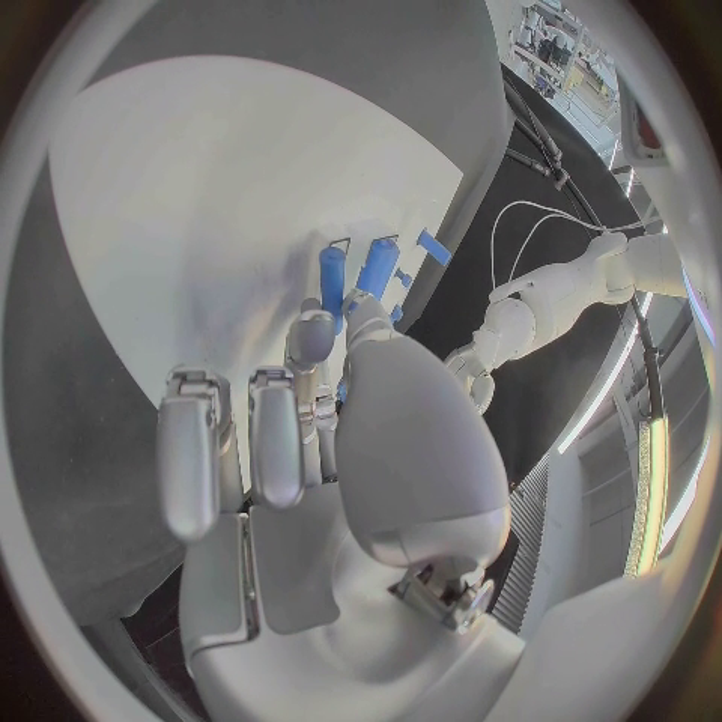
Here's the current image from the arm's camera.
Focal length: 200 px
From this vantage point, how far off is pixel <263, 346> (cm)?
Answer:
Roughly 13.4 centimeters.
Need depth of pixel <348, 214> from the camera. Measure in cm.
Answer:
12.1 centimeters, roughly.
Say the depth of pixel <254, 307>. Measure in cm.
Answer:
It's 10.7 centimeters away.
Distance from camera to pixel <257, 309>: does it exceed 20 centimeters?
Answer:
nope
